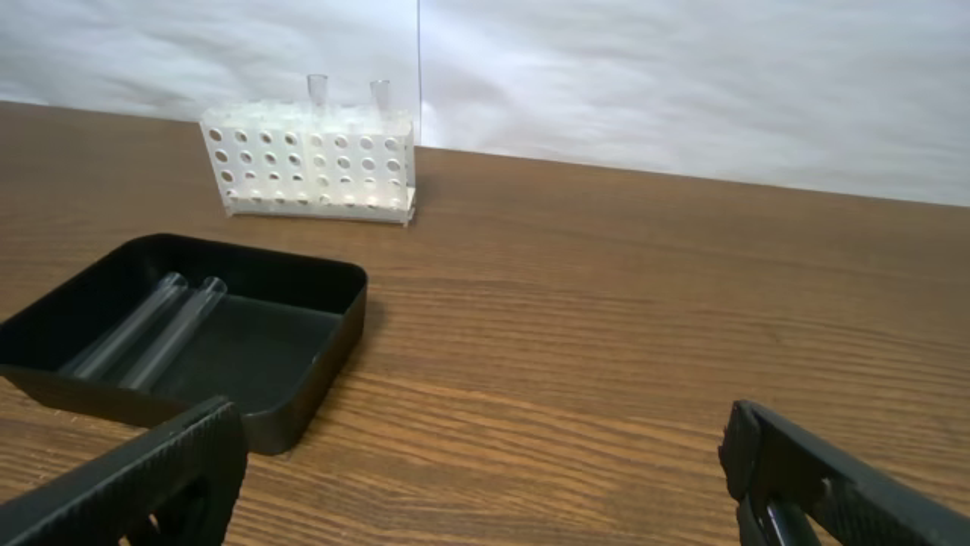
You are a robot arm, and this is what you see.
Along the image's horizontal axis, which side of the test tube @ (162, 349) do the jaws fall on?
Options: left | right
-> right
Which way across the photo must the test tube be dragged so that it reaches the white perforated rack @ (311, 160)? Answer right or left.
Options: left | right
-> right
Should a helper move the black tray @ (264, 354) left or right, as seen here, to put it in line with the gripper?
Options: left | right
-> right
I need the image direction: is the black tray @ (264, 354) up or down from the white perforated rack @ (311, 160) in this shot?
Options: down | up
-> down
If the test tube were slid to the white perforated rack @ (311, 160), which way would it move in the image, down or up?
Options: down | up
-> up
